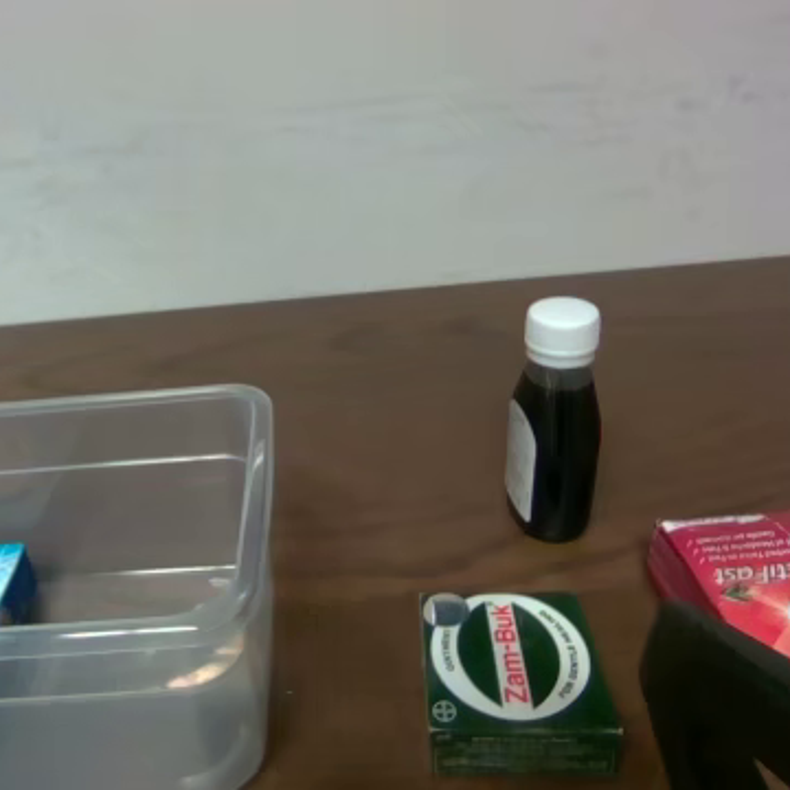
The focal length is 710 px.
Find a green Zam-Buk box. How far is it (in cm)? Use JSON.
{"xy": [523, 716], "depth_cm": 23.7}
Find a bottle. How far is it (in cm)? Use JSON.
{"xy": [551, 437], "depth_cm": 31.0}
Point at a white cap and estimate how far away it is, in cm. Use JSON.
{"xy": [562, 317], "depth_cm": 28.9}
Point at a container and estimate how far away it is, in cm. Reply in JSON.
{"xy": [99, 698], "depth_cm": 20.4}
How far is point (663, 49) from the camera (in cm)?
50.4
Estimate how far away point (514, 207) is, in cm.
56.5
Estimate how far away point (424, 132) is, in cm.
53.5
